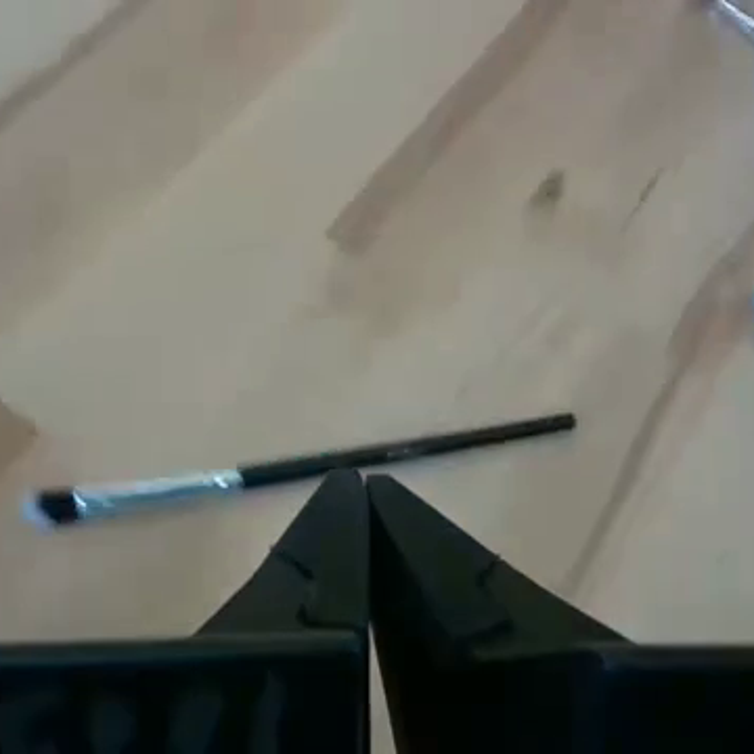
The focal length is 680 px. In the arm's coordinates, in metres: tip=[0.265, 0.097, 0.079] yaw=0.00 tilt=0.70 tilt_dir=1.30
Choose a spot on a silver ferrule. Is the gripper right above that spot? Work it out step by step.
Silver ferrule: at (105, 501)
Going straight down, the gripper lands at: (284, 545)
Offset right in the image ≈ -0.047 m
Offset up in the image ≈ 0.009 m
Image right, in the arm's axes = (cos(yaw), sin(yaw)) = (cos(0.00), sin(0.00)) = (1.000, 0.000)
Image up, in the arm's axes = (-sin(yaw), cos(yaw)) = (0.000, 1.000)
Move = offset right × image right + offset up × image up = -0.047 × (1.000, 0.000) + 0.009 × (0.000, 1.000) = (-0.047, 0.009) m
Goal = tip + move = (0.265, 0.097) + (-0.047, 0.009) = (0.218, 0.106) m
Distance to move = √((-0.047)² + 0.009²) = 0.048 m
Lined up (within 0.02 m)? 0.048 ≥ 0.02, so no
